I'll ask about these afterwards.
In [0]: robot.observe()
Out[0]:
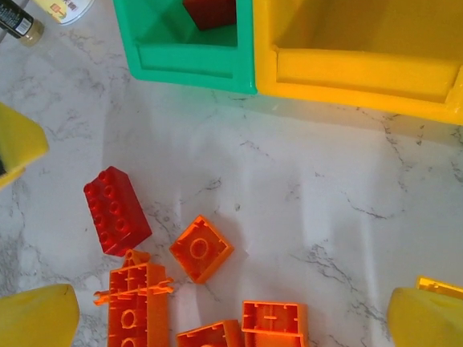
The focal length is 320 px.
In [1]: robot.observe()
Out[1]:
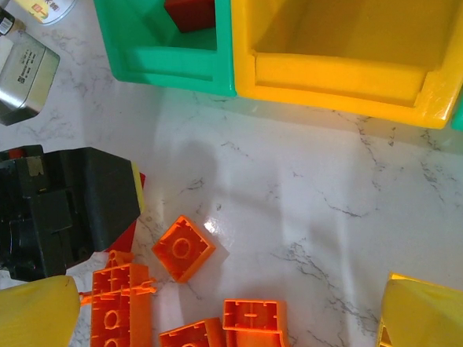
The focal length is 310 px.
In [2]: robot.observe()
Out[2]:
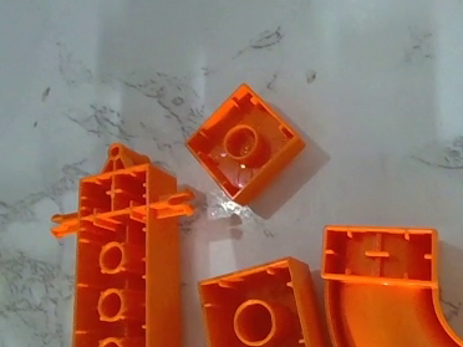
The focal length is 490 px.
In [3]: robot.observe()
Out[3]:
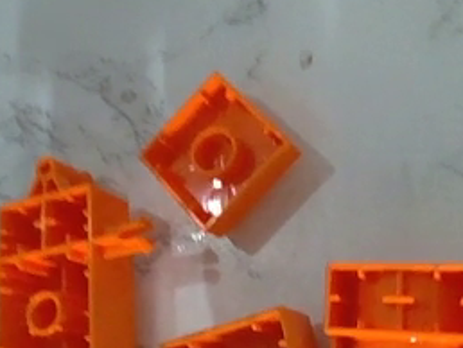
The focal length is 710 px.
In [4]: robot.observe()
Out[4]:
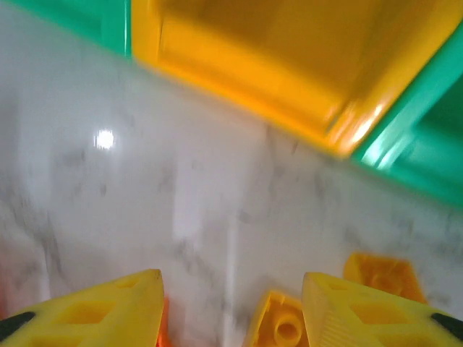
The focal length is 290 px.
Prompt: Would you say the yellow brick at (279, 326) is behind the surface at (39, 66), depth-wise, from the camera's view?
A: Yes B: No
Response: B

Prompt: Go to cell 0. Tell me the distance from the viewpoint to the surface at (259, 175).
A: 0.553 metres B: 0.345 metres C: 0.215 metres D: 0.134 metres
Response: C

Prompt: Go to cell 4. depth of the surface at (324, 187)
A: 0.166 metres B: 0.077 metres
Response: A

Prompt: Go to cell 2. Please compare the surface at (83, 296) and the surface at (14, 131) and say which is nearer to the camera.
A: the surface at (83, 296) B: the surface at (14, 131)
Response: A

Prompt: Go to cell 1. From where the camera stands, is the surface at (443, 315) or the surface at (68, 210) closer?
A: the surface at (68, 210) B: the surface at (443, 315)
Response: B

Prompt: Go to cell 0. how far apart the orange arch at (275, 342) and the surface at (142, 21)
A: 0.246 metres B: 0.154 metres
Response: A

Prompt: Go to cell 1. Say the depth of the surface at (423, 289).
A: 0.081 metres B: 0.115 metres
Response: A

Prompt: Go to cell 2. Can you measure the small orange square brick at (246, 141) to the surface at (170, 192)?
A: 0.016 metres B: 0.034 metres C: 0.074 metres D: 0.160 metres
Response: B

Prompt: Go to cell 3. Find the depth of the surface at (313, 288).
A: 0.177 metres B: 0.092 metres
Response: A

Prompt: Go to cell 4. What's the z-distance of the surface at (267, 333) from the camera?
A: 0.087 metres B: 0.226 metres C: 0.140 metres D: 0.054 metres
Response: C

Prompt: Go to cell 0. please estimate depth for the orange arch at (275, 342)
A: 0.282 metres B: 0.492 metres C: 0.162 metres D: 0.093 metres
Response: C

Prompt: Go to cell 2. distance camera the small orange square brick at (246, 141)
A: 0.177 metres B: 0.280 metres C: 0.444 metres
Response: A

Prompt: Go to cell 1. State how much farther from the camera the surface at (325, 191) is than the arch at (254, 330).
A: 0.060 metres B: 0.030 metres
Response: B

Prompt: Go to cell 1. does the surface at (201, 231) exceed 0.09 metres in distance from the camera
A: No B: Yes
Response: B

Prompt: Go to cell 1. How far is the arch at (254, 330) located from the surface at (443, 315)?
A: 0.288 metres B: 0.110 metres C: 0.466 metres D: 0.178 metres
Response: B

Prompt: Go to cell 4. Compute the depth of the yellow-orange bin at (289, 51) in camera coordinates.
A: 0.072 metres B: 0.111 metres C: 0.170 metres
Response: C

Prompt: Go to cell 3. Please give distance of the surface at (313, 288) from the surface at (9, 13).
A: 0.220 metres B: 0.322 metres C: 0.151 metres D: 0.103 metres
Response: C

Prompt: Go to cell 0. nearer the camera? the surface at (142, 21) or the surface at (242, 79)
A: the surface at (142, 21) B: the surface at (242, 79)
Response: B

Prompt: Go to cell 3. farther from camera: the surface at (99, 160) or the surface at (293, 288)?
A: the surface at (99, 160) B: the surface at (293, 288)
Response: A

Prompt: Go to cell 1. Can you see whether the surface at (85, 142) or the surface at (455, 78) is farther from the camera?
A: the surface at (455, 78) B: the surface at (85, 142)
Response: B

